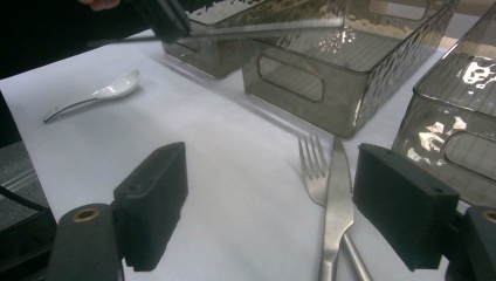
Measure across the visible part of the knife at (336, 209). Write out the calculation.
True size ≈ 1.9 cm
Edge pixels: (327, 208), (352, 211)
Size in the image = sqrt((352 - 327)^2 + (211 - 208)^2) = 25 px
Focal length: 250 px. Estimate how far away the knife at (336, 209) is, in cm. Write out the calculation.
Depth = focal length * true size / size in the image = 250 * 1.9 / 25 = 19.0 cm
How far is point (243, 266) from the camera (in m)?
0.180
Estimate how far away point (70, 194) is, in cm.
23.8
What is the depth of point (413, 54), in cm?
28.1
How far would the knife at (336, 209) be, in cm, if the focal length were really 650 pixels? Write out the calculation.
Depth = focal length * true size / size in the image = 650 * 1.9 / 25 = 49.4 cm
